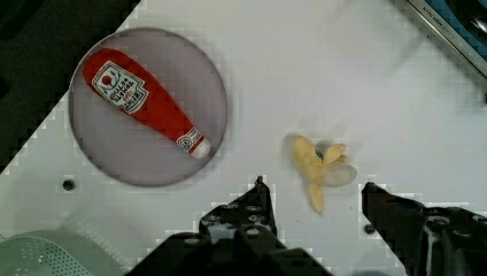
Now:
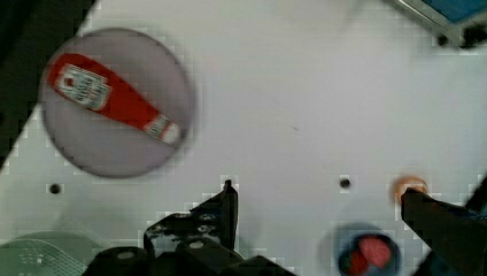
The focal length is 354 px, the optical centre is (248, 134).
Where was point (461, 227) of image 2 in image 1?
on the gripper
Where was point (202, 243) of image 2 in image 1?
on the gripper
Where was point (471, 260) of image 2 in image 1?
on the gripper
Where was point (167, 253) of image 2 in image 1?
on the gripper
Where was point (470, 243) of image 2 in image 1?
on the gripper
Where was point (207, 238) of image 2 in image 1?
on the gripper
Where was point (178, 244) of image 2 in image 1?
on the gripper
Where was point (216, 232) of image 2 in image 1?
on the gripper
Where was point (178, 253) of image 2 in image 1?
on the gripper
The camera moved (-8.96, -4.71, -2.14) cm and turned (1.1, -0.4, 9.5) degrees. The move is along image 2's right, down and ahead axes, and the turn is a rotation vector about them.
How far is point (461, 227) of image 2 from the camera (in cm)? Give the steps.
Match in image 1: it moves with the camera, so can't triangulate
Estimated depth ≈ 12.5 cm
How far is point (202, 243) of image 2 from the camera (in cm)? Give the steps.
Match in image 1: it moves with the camera, so can't triangulate
Estimated depth ≈ 10.2 cm
